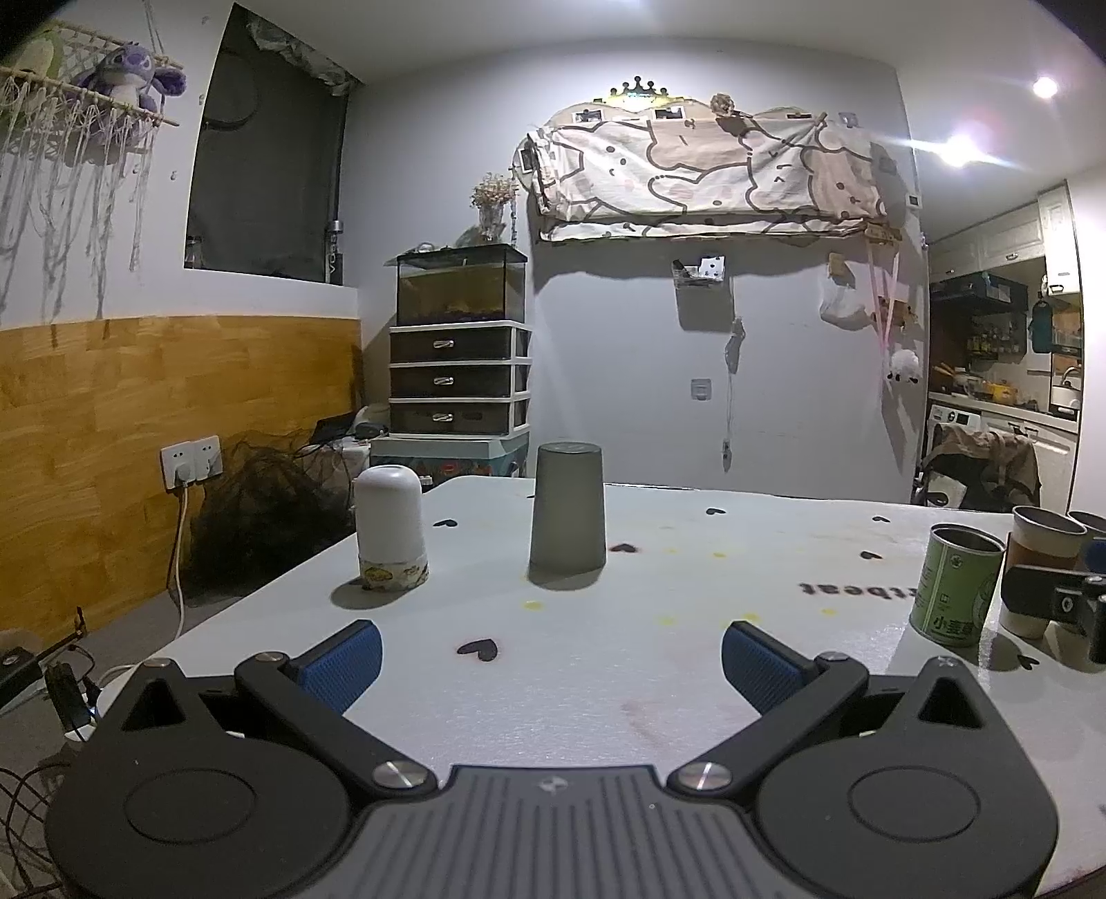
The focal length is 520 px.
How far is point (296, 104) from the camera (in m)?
1.03
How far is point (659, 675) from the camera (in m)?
0.31
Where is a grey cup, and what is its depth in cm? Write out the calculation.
Position in the image: (570, 519)
Edges: (533, 508), (603, 508)
Span in pixels = 603 - 533 = 70 px
Physical span ~ 6.5 cm
Depth = focal length * physical span / span in pixels = 520 * 6.5 / 70 = 48.3 cm
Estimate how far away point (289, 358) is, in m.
1.15
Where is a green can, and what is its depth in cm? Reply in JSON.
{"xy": [961, 566], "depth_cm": 29.2}
